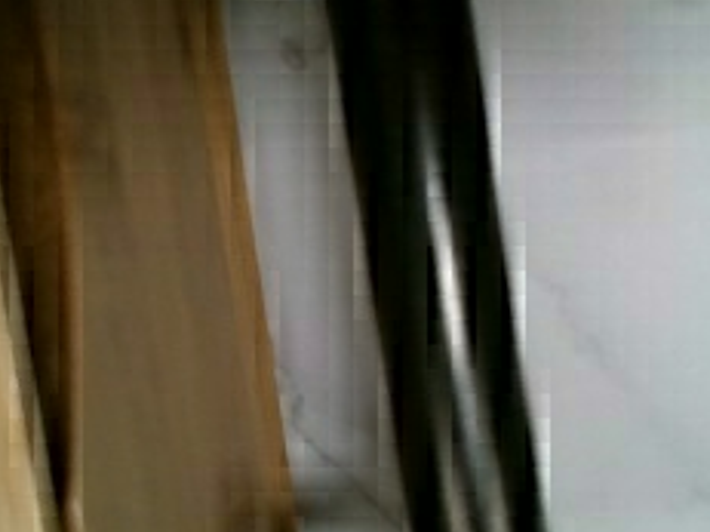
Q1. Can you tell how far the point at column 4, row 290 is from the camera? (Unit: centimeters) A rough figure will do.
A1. 10cm

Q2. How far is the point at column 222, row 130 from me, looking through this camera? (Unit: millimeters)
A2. 204mm

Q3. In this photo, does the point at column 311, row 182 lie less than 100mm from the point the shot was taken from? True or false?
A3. false

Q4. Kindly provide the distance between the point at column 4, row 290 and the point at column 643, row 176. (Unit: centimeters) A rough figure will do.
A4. 16cm

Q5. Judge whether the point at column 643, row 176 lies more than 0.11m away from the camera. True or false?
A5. true

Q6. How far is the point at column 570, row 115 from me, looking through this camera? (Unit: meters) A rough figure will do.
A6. 0.21m

